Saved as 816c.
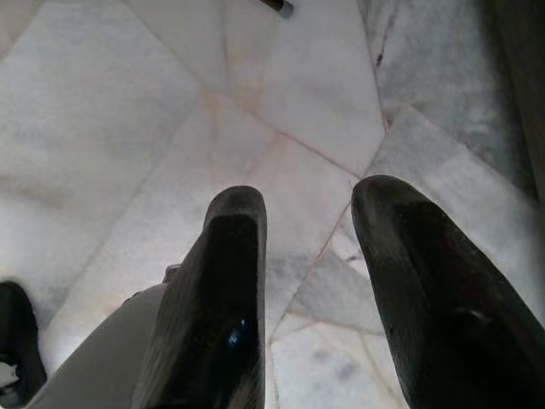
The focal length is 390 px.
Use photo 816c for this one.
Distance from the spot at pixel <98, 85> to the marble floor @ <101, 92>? 1.5cm
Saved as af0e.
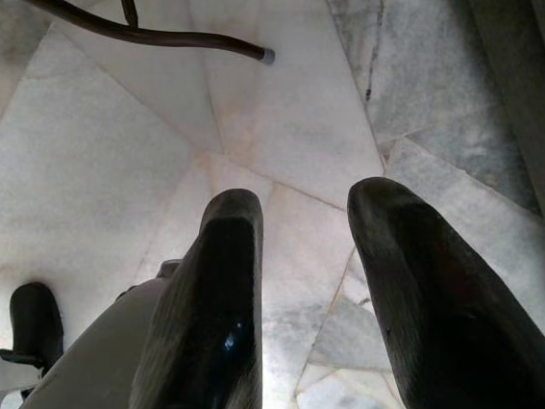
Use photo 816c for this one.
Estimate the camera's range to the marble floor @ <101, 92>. 65.0cm
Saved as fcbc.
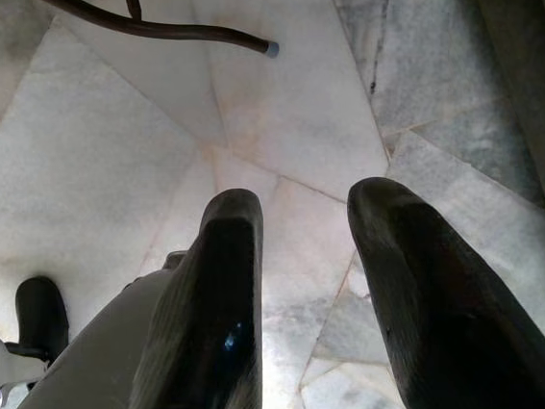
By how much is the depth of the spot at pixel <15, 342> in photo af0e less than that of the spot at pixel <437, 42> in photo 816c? 13.9cm
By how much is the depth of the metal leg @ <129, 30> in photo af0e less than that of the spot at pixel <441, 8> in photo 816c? 21.2cm
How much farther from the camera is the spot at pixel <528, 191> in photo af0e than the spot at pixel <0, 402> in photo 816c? 11.2cm
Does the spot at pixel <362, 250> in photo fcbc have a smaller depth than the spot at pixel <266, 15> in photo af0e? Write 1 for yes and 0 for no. 1
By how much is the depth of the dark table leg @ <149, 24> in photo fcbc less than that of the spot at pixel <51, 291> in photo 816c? 10.7cm
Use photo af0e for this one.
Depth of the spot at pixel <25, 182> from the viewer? 63.5cm
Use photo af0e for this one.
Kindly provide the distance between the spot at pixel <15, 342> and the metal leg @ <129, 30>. 48.0cm
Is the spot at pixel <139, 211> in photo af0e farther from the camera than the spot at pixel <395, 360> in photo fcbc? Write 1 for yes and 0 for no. 1
